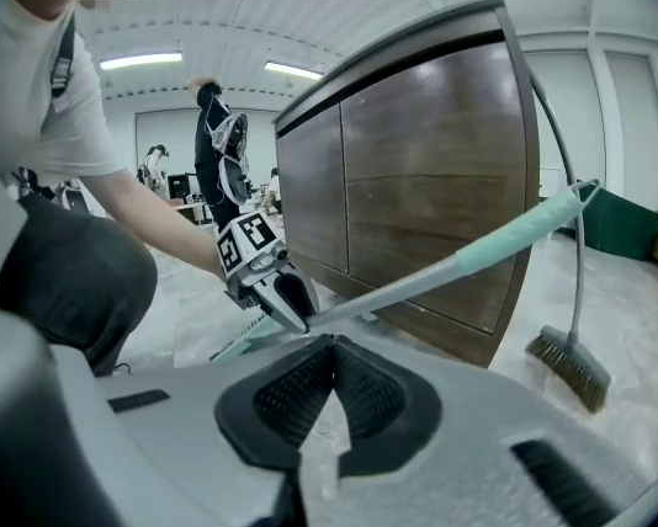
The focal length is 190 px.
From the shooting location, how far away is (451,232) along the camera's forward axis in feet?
0.91

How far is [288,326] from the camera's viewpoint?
0.27 meters

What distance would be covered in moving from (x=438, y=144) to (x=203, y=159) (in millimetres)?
1763

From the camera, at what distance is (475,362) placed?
0.949ft

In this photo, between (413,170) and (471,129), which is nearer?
(471,129)

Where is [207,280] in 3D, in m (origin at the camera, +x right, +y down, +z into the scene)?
(-0.746, 0.115, 1.042)

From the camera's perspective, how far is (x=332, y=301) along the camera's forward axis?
805mm

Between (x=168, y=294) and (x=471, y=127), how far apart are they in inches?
53.52

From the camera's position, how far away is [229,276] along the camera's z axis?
0.873ft

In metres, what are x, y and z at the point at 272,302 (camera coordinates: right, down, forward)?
(-0.080, 0.056, 0.261)

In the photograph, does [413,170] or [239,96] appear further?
[239,96]

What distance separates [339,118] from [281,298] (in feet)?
1.42

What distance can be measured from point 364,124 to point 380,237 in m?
0.25

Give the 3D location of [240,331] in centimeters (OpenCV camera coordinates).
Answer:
(-31.9, 25.3, 63.4)

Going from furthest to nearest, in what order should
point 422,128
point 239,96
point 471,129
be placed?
1. point 239,96
2. point 422,128
3. point 471,129

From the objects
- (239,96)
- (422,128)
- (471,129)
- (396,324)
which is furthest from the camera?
(239,96)

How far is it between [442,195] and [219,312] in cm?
88.0

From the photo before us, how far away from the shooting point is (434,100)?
21.4 cm

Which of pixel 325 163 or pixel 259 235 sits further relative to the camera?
pixel 325 163

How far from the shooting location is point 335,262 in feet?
1.84

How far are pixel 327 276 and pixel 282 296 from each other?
0.35 m

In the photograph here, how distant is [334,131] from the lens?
1.333 ft

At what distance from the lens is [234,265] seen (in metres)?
0.25
